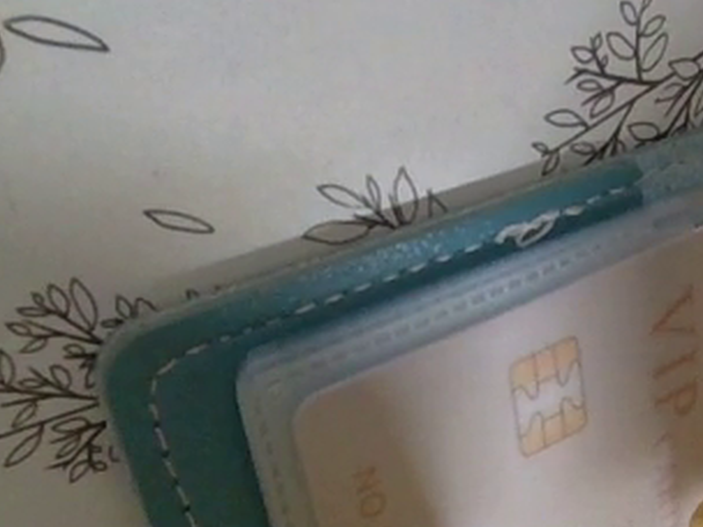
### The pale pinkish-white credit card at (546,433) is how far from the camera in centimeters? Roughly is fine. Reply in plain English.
The pale pinkish-white credit card at (546,433) sits about 9 centimeters away.

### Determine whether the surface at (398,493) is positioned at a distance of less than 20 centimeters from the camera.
Yes

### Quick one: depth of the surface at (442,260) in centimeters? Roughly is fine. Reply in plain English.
The depth is 8 centimeters.

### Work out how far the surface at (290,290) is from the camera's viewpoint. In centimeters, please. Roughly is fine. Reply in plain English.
Maybe 8 centimeters.

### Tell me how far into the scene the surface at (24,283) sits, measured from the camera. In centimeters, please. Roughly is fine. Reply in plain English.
7 centimeters or so.

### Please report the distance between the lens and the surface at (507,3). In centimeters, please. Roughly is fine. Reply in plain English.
Depth: 9 centimeters.

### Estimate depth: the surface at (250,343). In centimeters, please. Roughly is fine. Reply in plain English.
That's 8 centimeters.

